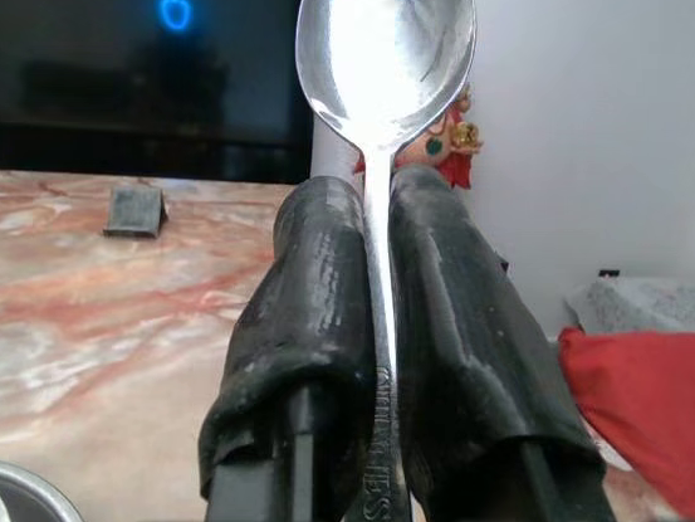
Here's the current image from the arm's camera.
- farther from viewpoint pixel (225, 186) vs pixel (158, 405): Pixel (225, 186).
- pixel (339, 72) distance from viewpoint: 4.8 inches.
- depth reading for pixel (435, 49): 4.6 inches.
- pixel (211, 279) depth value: 20.9 inches.
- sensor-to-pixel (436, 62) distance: 4.6 inches.
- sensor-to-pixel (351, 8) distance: 4.7 inches.
